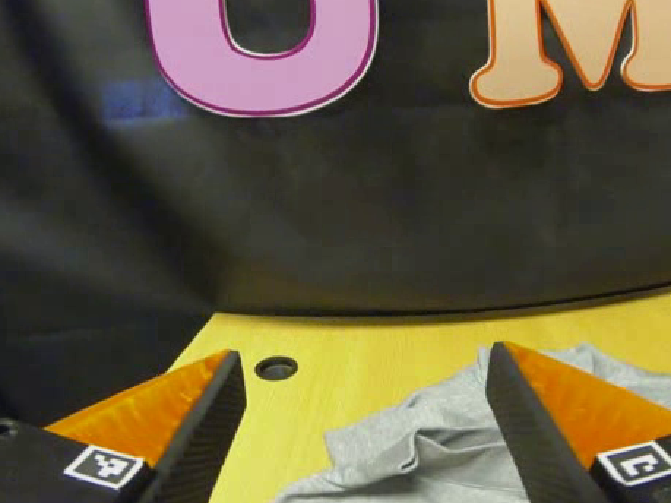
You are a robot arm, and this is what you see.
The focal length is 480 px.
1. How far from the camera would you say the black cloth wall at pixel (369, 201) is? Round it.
About 50 centimeters
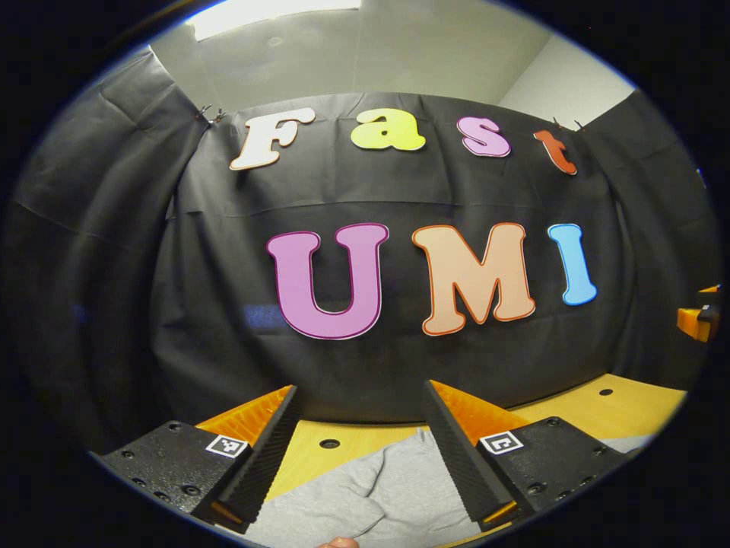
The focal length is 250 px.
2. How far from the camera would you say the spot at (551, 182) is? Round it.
About 65 centimeters
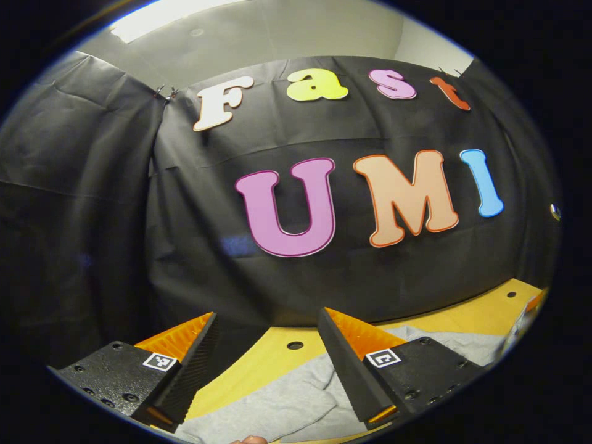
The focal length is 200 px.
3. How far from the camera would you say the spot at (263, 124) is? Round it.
About 65 centimeters
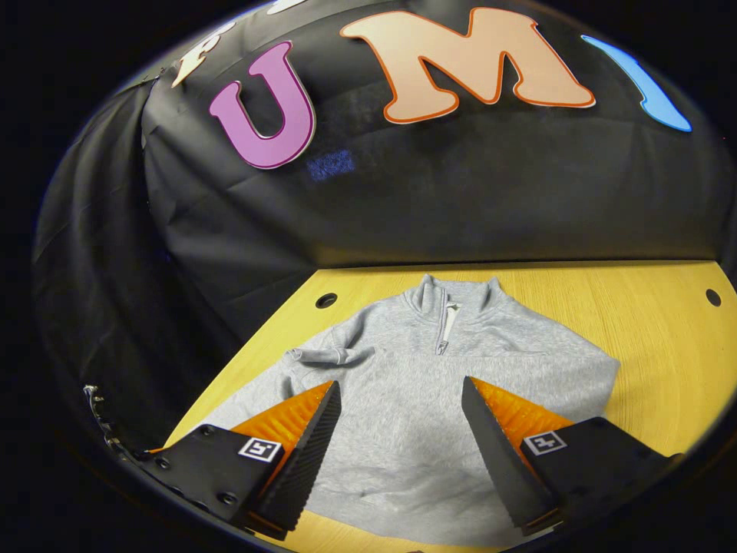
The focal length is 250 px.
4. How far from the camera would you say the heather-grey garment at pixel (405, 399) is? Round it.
About 28 centimeters
